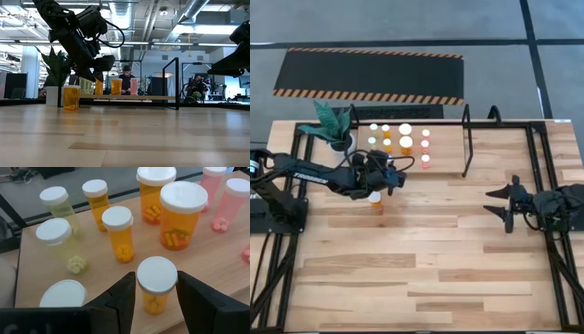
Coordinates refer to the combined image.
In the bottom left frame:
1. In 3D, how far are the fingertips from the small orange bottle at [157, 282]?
About 1.3 centimetres straight-line.
